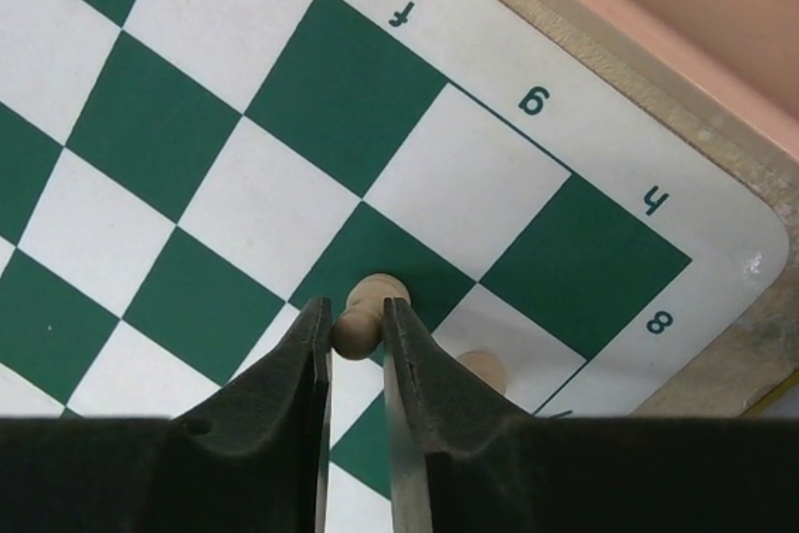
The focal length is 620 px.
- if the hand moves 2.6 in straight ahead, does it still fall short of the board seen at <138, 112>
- Nope.
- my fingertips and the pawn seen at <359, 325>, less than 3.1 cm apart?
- Yep.
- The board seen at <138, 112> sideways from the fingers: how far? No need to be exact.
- Roughly 6 cm left.
